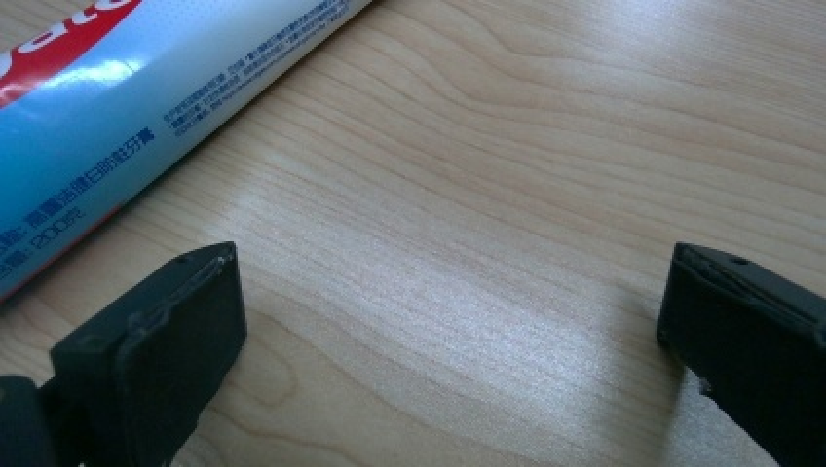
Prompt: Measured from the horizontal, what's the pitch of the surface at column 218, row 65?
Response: About 65°.

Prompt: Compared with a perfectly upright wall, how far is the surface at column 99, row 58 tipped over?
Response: About 64°.

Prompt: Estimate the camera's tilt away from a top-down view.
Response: About 26°.

